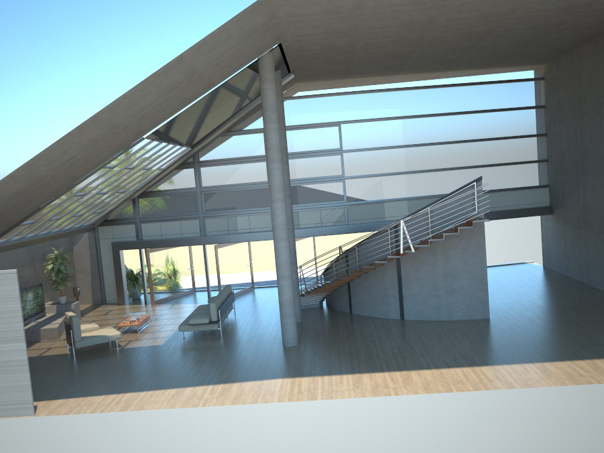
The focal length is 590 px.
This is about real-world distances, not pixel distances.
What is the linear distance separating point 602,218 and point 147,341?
1314 centimetres

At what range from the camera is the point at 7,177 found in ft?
35.0

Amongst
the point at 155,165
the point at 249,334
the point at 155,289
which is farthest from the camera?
the point at 155,289

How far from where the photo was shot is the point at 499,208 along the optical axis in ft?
68.6

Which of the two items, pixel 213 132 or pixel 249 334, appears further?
pixel 213 132

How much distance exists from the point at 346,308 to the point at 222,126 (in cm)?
676

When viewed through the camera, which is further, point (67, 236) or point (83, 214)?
point (67, 236)

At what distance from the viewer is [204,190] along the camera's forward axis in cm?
2039

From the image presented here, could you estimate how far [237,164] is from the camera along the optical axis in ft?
66.5

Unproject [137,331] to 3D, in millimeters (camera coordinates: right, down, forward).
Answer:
(-4664, 2978, 16751)

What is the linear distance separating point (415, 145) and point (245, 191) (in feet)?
19.8

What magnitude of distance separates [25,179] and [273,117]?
18.1 feet

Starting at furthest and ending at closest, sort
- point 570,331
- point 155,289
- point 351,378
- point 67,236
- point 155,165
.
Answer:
1. point 155,289
2. point 67,236
3. point 155,165
4. point 570,331
5. point 351,378

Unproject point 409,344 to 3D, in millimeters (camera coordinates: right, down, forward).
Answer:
(2440, 2693, 13584)

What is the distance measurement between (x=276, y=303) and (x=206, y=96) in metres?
7.89

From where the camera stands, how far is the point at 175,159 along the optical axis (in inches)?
747

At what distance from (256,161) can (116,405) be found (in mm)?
10822

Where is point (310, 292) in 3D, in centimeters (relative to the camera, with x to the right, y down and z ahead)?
(22, 184, 1657)

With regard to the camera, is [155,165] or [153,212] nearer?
[155,165]

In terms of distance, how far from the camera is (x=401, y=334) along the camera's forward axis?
14464 mm

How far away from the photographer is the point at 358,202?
66.4 ft

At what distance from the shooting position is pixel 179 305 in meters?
20.2

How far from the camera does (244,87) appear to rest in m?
15.4
